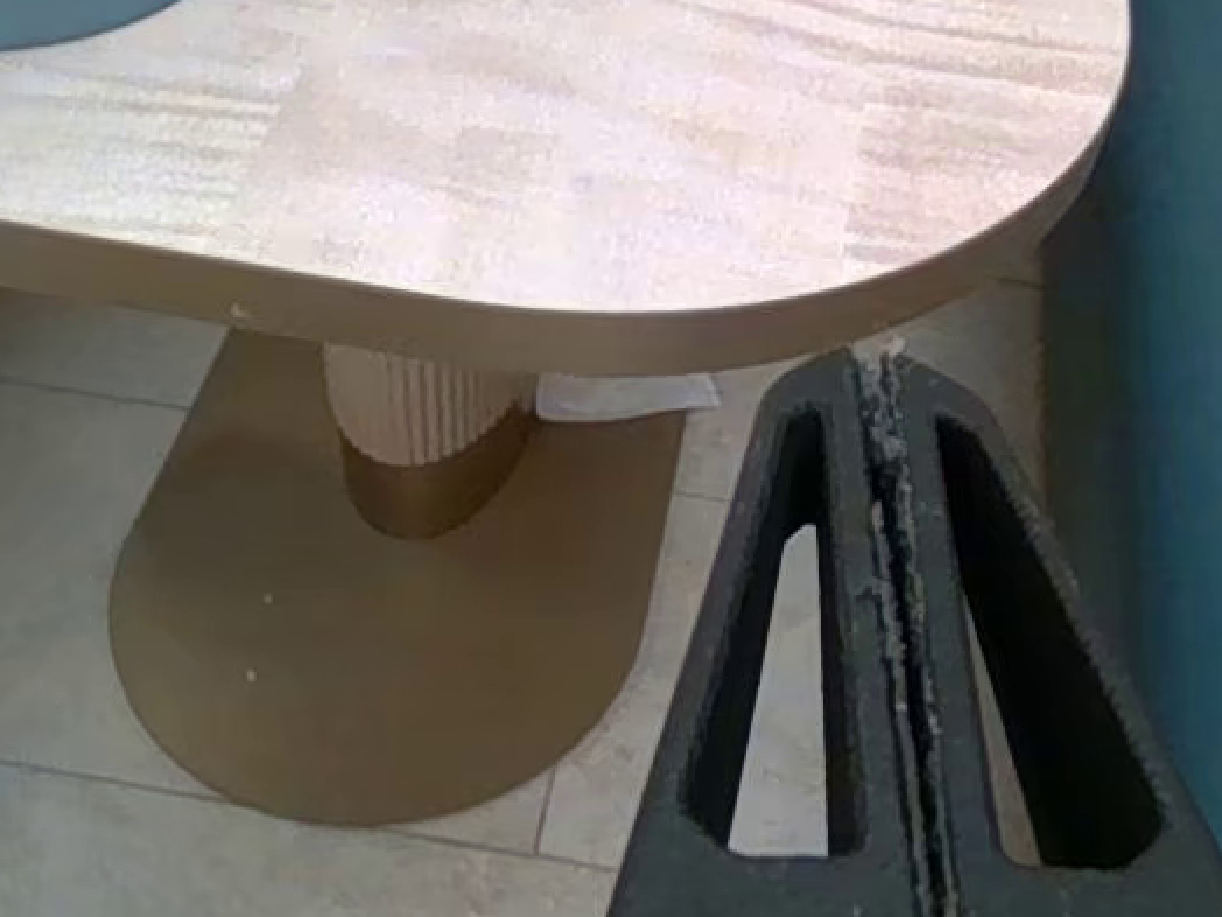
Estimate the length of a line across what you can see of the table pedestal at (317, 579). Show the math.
Real size ≈ 38.8 cm
Endpoints: (126, 542), (637, 642)
Apparent size = √((637 − 126)² + (642 − 542)²) = 521 px
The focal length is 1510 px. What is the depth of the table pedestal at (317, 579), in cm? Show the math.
Distance from the camera = focal length × real size ÷ apparent size = 1510 × 38.8 ÷ 521 = 112.5 cm
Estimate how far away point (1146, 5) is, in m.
0.978
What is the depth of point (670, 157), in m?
0.347
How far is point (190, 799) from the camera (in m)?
1.007
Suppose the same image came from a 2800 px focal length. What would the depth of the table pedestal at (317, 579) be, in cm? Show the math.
Distance from the camera = focal length × real size ÷ apparent size = 2800 × 38.8 ÷ 521 = 208.5 cm
